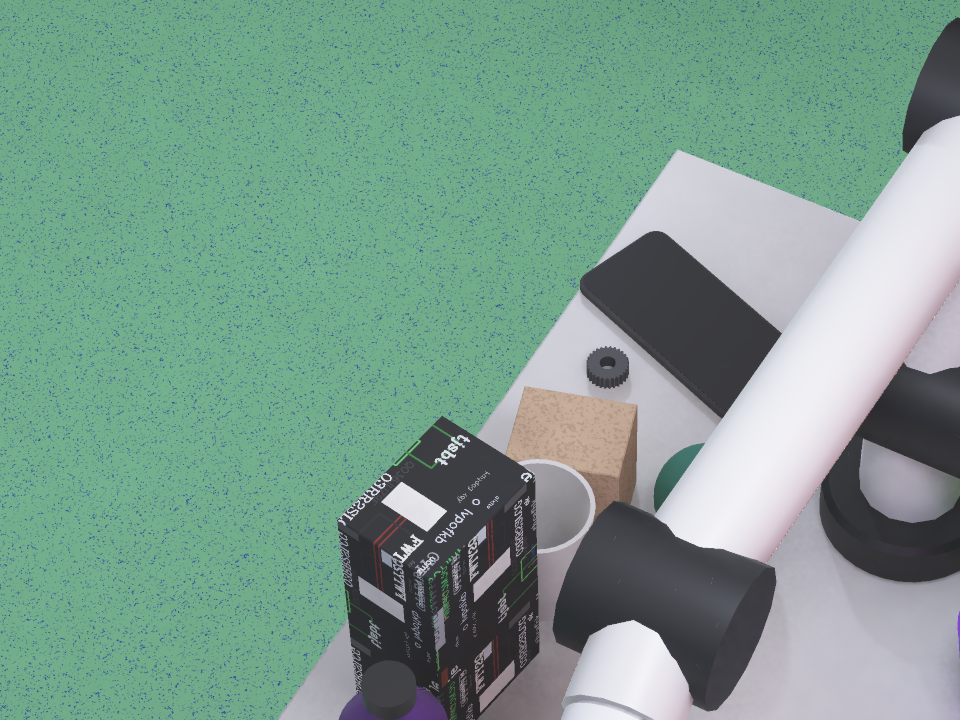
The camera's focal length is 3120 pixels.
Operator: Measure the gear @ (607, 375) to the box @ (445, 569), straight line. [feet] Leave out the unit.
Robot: 1.1
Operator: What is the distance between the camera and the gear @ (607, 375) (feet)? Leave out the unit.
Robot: 6.6
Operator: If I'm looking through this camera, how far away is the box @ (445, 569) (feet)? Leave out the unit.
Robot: 5.6
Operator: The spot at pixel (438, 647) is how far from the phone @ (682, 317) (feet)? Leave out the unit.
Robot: 1.2
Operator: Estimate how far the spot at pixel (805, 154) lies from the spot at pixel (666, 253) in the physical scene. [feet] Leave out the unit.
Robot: 3.7
